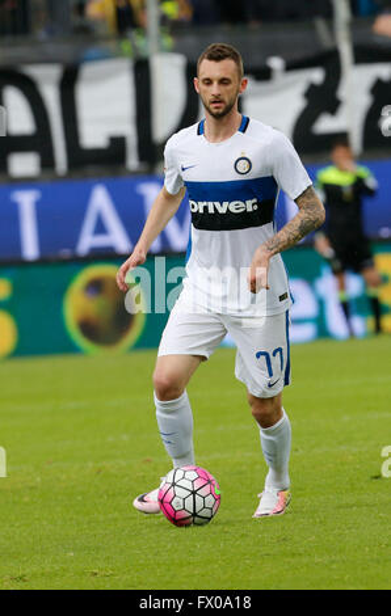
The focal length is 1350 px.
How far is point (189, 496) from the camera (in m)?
6.65
